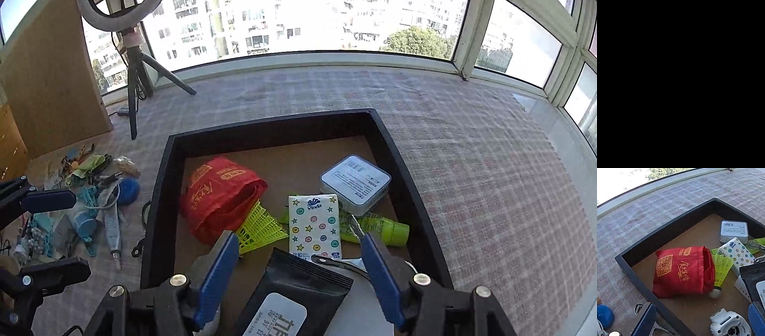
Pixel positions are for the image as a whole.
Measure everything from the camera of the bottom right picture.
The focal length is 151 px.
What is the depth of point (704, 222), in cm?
41.4
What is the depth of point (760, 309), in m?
0.096
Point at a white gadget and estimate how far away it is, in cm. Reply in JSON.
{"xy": [730, 332], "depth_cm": 22.1}
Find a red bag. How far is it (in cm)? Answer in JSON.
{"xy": [681, 272], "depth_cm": 25.2}
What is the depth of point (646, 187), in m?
0.474
